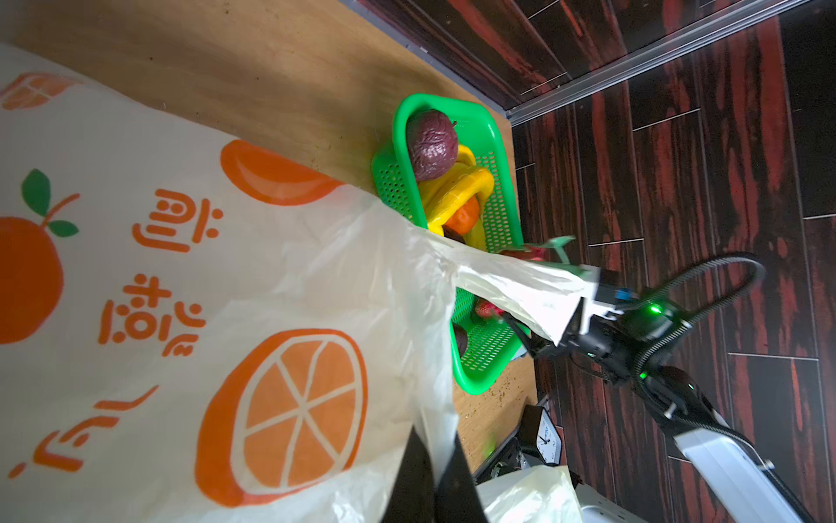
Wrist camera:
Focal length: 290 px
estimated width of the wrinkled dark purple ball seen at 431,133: 60 millimeters.
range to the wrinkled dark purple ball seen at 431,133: 329 millimeters.
